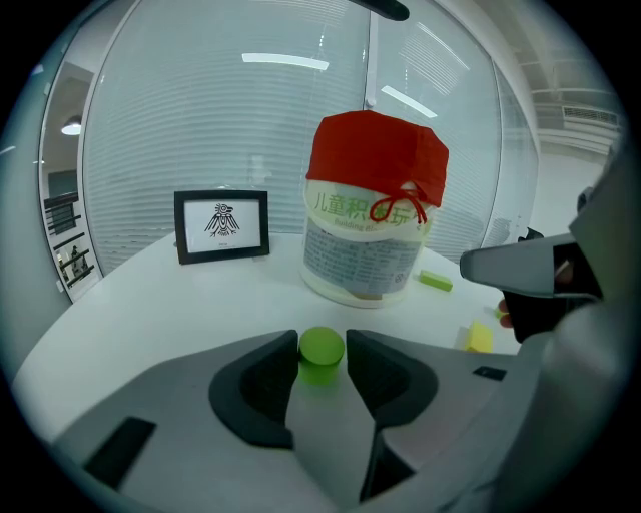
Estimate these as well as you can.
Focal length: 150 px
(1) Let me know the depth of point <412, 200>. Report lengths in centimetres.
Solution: 10.3 centimetres, roughly.
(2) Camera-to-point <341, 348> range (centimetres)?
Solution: The camera is 8.9 centimetres from point <341, 348>.
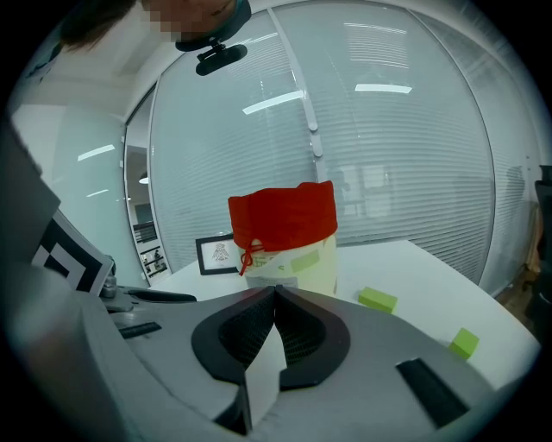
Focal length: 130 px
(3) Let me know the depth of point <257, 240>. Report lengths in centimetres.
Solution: 15.2 centimetres, roughly.
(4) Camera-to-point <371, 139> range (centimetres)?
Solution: The camera is 34.9 centimetres from point <371, 139>.
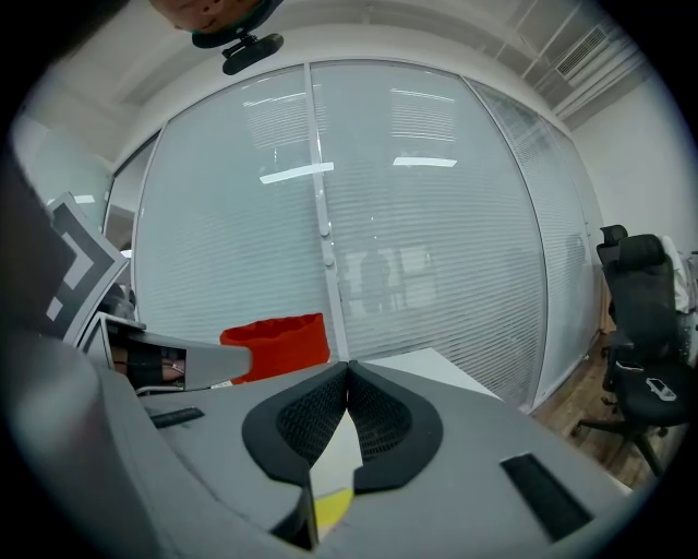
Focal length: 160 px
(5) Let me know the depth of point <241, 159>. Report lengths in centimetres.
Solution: 51.1 centimetres, roughly.
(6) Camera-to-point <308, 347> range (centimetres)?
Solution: The camera is 21.0 centimetres from point <308, 347>.
